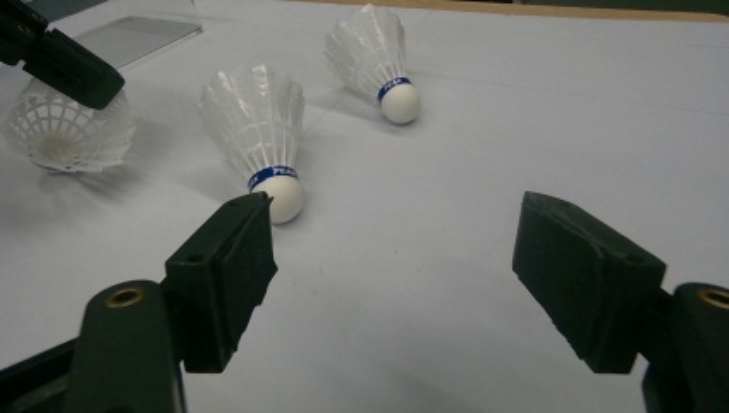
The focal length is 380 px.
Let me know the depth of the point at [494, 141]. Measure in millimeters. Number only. 230
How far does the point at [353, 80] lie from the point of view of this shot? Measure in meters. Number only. 0.263
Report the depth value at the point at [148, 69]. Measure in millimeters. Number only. 364
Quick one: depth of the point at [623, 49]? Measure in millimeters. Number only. 309
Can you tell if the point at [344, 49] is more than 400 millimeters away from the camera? no
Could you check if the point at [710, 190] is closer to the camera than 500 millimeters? yes
